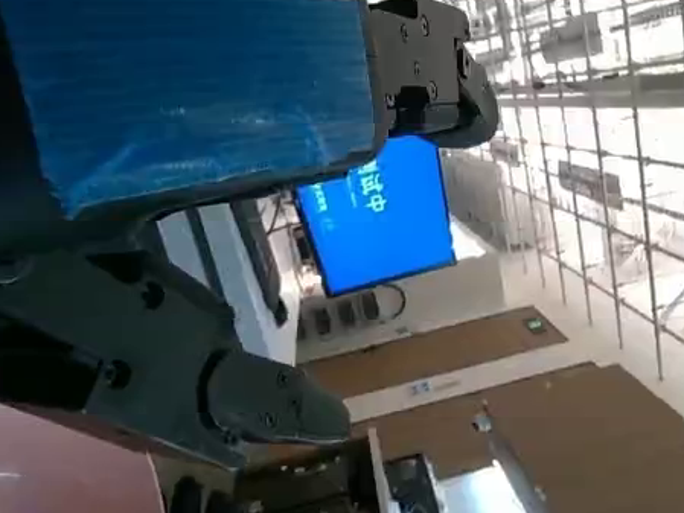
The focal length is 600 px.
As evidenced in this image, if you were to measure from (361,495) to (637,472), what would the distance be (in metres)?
1.380

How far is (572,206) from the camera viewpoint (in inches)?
185.85

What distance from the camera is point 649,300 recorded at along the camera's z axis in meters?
3.934

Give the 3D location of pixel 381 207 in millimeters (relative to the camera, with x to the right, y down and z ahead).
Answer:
(96, -115, 1425)

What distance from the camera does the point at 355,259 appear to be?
146.8 cm

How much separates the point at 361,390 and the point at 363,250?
308.9cm

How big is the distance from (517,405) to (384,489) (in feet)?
3.405

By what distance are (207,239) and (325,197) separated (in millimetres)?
369

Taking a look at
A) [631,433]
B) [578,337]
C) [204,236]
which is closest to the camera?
[204,236]

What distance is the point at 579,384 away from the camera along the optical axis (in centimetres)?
357.9

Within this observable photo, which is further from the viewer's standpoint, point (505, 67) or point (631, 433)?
point (505, 67)

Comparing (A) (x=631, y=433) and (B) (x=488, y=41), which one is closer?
(A) (x=631, y=433)

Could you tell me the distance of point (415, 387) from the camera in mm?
4213

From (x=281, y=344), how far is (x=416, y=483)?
2.182 m

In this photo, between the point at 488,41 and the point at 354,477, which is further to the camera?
the point at 488,41

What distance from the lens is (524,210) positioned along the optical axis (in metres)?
5.524

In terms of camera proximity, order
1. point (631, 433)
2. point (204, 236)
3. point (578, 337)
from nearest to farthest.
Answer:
point (204, 236) → point (631, 433) → point (578, 337)

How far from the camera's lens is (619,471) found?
2.754 m

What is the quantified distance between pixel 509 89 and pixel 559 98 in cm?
86.1

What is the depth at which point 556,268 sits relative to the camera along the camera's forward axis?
5.235 m

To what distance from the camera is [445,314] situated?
207.17 inches

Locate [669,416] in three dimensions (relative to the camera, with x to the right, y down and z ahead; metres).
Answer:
(1.761, 0.860, 3.049)

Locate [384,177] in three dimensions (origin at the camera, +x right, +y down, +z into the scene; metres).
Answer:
(0.102, -0.185, 1.403)
